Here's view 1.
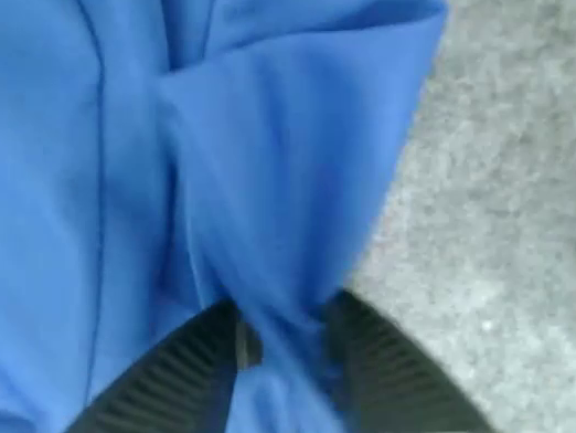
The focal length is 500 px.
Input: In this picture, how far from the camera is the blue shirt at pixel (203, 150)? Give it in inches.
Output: It's about 4.2 inches away.
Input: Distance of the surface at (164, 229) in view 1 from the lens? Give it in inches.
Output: Roughly 4.6 inches.
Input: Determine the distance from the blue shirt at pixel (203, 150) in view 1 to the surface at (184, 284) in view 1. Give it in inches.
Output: That's roughly 1.4 inches.
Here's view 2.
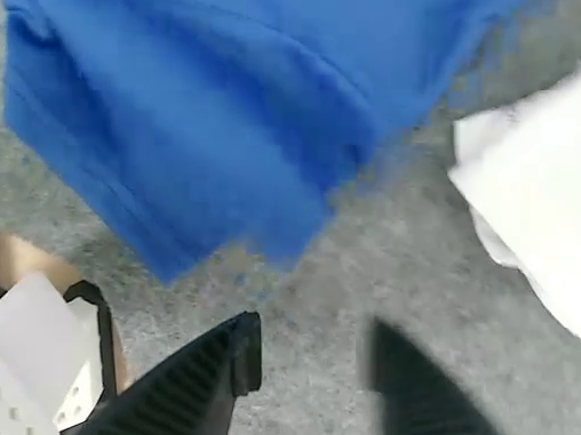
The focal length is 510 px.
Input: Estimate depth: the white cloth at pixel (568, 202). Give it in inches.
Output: 7.6 inches.
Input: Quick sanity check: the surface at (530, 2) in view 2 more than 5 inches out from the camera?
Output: yes
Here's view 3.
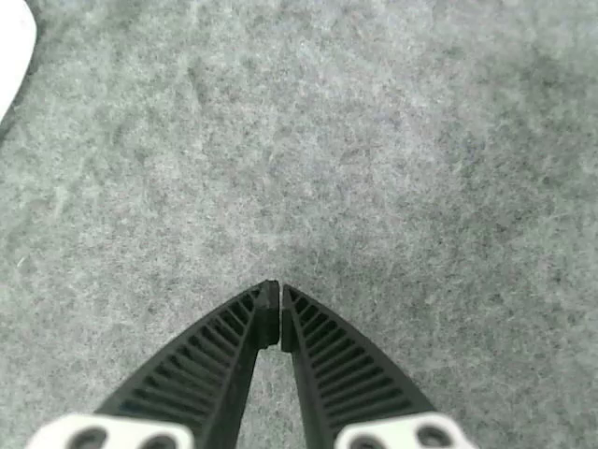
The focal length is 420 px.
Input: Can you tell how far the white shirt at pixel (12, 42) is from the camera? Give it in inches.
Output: It's about 6.0 inches away.
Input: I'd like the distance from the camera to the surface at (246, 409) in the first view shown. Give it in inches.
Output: Approximately 5.3 inches.
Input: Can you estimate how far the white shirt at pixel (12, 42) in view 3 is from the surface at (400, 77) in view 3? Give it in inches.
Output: approx 5.5 inches
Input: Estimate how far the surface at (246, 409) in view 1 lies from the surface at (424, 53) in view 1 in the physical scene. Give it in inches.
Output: roughly 3.9 inches
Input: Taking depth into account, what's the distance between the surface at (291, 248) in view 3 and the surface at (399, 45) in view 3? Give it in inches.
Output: approx 3.1 inches
